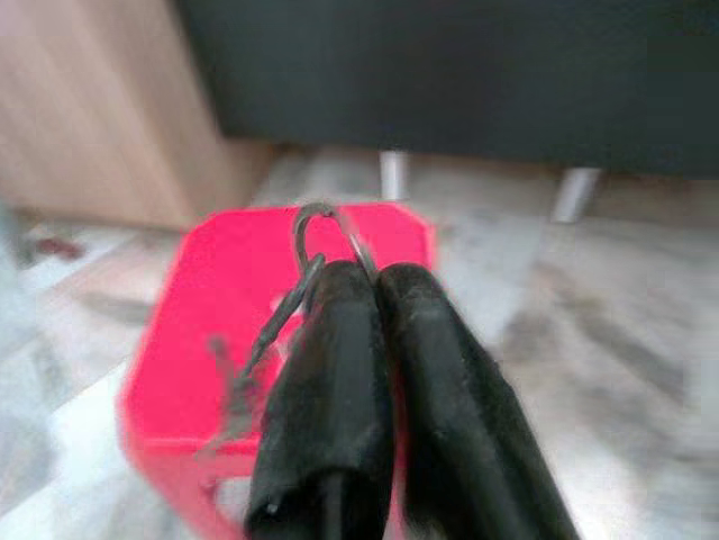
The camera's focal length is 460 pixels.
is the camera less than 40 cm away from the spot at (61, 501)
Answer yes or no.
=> No
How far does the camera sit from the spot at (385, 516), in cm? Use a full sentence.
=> In camera coordinates, the spot at (385, 516) has a depth of 6.3 cm.
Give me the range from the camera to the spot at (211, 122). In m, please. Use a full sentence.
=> The camera is separated from the spot at (211, 122) by 0.953 m.
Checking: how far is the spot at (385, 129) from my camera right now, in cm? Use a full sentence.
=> The distance from the camera to the spot at (385, 129) is 87.8 cm.
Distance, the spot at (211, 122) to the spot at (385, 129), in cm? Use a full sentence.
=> The 3D distance between the spot at (211, 122) and the spot at (385, 129) comes to 37.2 cm.
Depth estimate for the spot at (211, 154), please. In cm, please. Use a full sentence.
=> From the lens, the spot at (211, 154) is about 96.9 cm away.
